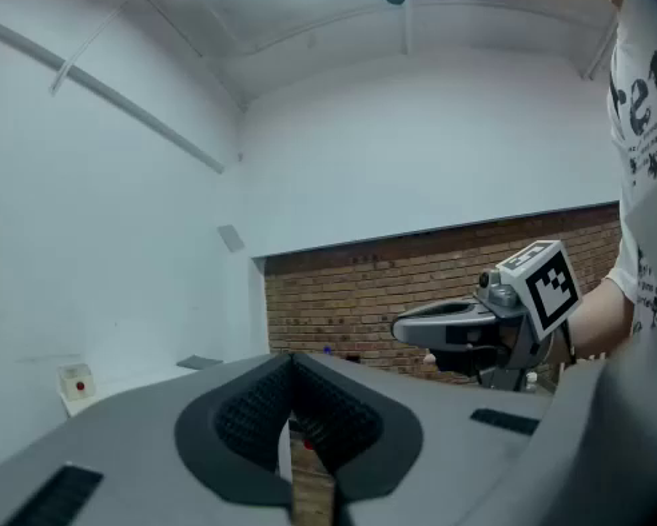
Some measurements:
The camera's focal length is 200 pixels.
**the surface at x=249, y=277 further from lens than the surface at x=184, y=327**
Yes

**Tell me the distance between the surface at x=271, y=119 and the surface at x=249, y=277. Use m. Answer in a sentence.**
They're about 1.48 m apart.

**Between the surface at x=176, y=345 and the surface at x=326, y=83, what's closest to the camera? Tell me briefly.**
Closer: the surface at x=176, y=345

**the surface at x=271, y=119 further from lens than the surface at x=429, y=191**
Yes

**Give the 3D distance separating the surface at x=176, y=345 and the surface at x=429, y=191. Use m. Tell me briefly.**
Best guess: 1.86 m.

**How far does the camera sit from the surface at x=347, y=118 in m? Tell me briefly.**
Around 1.46 m.

